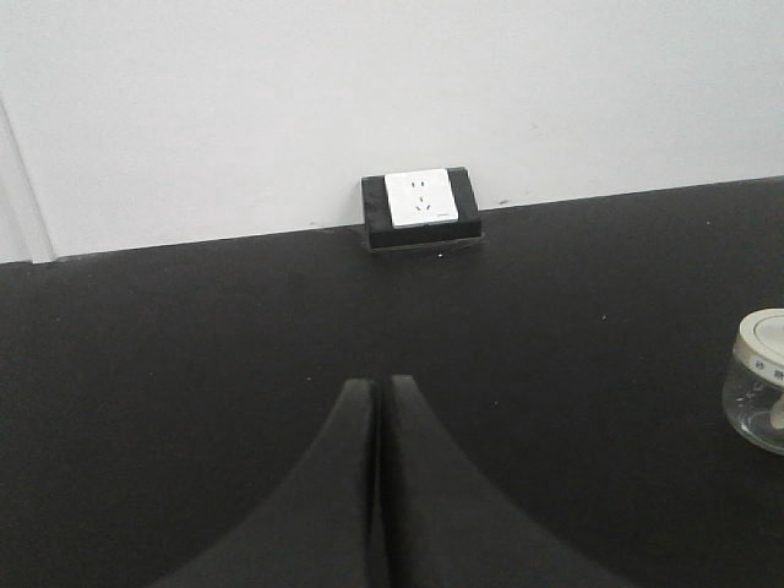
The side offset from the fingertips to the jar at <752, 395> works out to 25.9 centimetres to the right.
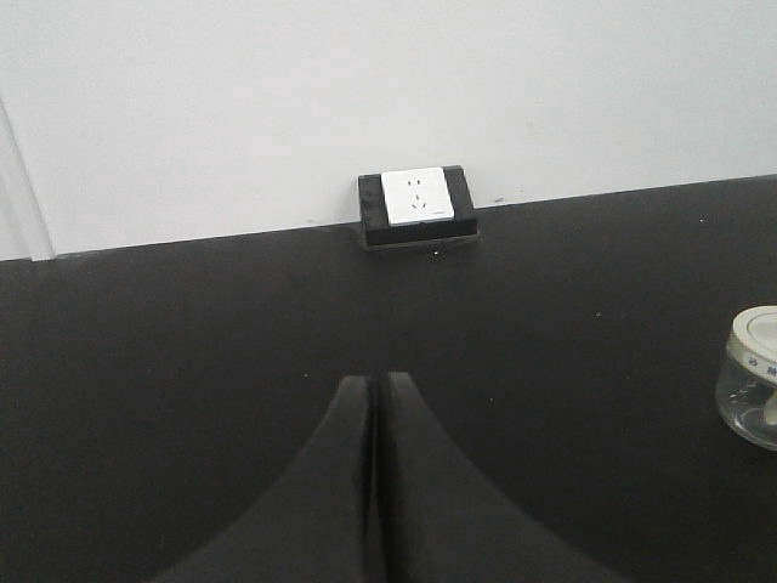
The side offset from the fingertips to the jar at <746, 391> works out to 26.0 centimetres to the right.
